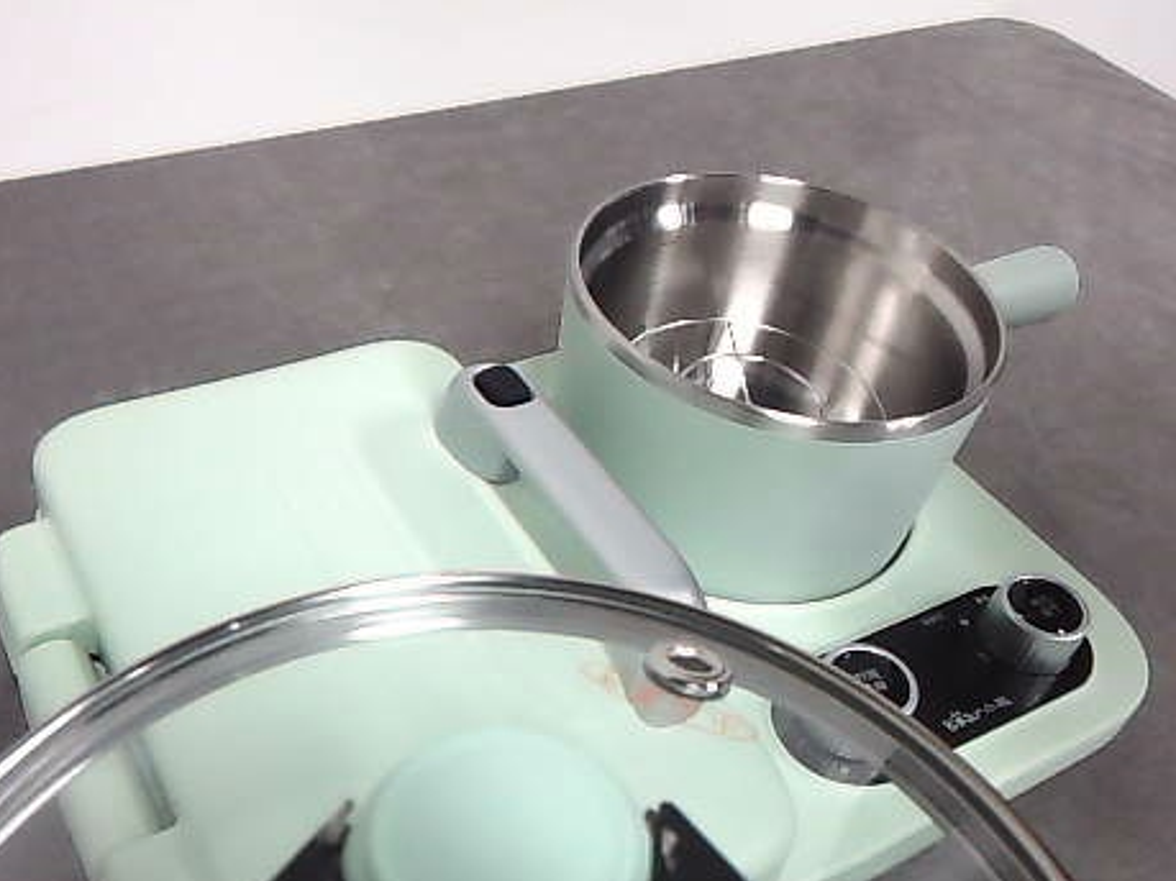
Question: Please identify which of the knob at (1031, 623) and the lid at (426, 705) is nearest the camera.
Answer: the lid

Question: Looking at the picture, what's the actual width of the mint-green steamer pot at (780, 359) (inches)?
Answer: approximately 5.5 in

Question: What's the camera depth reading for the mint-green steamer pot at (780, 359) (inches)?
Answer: approximately 19.0 in

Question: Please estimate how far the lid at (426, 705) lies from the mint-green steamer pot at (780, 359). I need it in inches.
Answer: approximately 13.4 in

